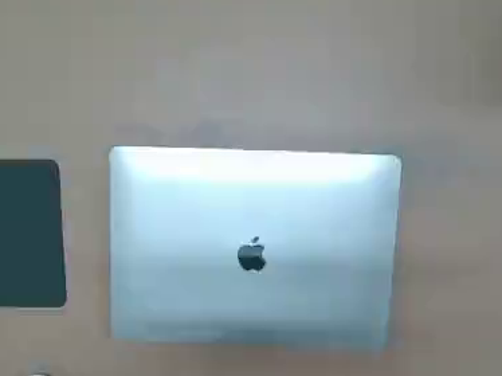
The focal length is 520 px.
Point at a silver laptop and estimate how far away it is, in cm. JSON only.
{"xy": [238, 245], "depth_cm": 55.4}
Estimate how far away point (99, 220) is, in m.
0.566
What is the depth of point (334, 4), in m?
0.523
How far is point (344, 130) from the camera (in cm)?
54.3
